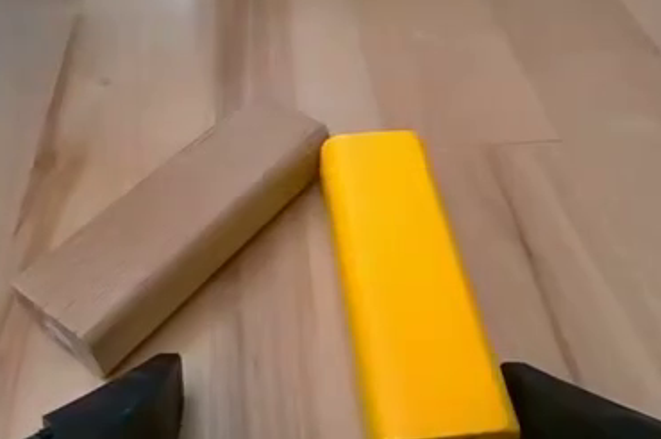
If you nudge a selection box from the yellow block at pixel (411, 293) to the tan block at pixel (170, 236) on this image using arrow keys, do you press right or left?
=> Left.
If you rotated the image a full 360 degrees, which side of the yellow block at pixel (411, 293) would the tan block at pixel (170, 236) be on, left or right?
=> Left.
